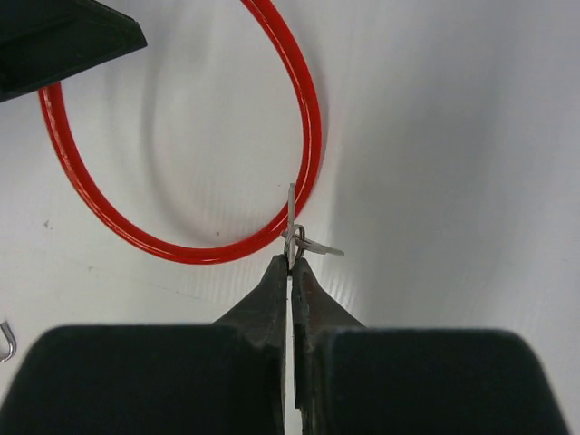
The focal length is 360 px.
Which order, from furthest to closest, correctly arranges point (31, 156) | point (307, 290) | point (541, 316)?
point (31, 156) → point (541, 316) → point (307, 290)

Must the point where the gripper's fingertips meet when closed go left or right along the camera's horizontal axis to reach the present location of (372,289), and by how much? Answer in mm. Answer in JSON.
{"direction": "right", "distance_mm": 57}

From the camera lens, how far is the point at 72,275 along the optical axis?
31.5 cm

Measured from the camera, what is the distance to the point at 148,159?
11.39 inches

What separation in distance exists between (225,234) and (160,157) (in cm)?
8.3

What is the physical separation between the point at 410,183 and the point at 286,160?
88 millimetres

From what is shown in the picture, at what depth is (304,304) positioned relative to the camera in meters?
0.094

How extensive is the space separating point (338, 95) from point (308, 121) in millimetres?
28

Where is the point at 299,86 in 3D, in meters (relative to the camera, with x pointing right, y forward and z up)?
(0.004, 0.249, 0.095)

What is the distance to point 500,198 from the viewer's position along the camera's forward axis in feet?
0.741

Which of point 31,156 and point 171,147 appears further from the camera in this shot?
point 31,156

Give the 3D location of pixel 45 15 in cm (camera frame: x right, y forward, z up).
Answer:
(-12.3, 17.5, 10.3)

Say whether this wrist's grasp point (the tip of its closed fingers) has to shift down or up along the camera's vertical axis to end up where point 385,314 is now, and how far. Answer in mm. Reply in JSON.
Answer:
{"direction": "down", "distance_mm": 46}

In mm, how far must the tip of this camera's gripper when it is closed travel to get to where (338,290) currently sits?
115

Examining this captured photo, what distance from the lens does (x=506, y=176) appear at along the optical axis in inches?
8.83

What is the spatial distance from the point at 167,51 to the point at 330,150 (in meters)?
0.156

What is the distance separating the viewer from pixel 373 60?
24.1 centimetres

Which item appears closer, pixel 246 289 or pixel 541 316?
pixel 541 316

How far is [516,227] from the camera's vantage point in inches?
8.83

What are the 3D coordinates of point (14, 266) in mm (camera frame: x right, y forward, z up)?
(-264, 332, -43)

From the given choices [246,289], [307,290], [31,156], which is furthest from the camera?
[31,156]

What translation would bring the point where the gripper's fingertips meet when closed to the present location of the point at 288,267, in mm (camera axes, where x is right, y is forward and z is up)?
(-1, -21, 2)

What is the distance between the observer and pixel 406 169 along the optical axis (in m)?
0.239

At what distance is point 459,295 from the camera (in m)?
0.235

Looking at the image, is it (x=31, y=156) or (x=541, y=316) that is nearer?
(x=541, y=316)

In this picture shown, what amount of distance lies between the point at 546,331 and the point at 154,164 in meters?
0.304

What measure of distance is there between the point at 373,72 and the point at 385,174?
0.231 feet
